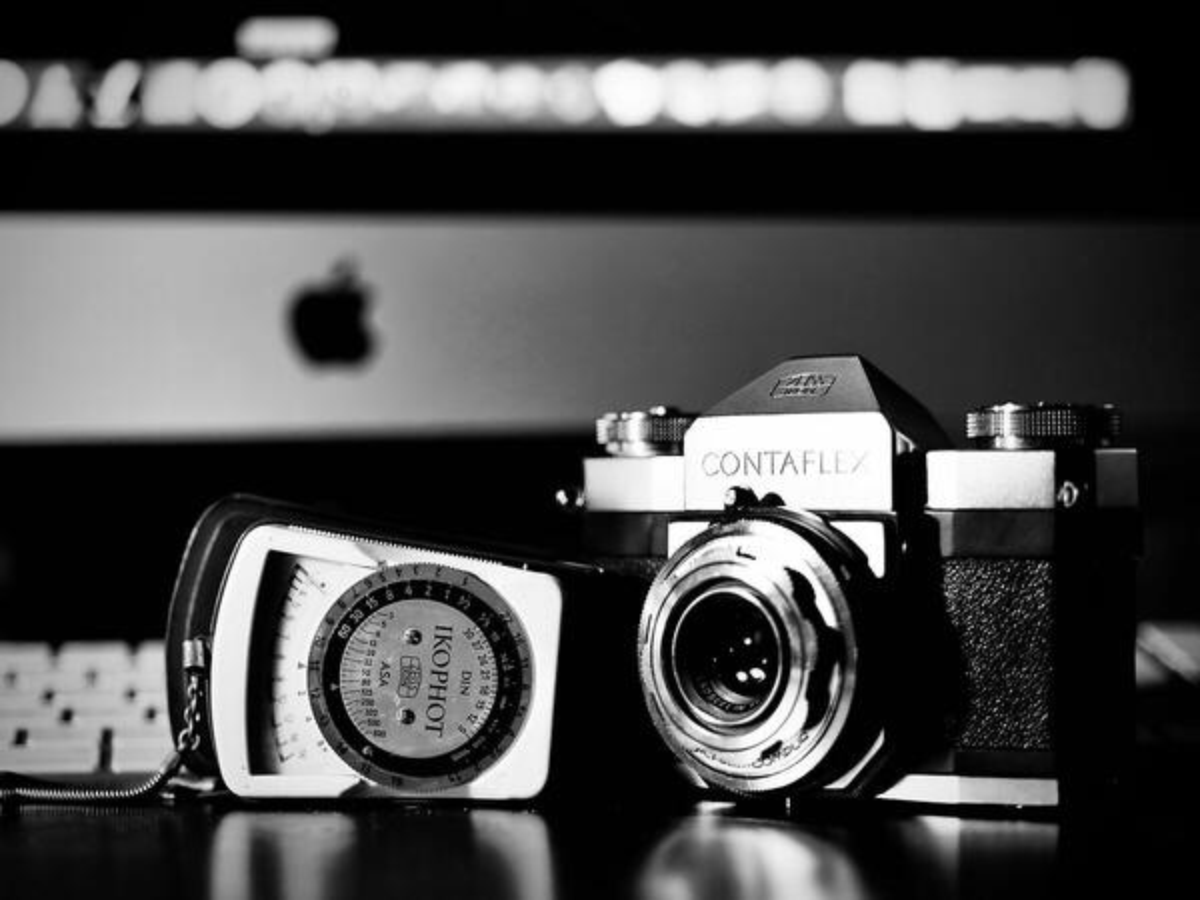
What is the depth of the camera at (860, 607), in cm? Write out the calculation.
Edges: (588, 544), (1137, 544)
True span: about 11.9 cm
Span in pixels = 1137 - 588 = 549 px
Focal length: about 2980 px
Distance from the camera = focal length * true span / span in pixels = 2980 * 11.9 / 549 = 64.6 cm
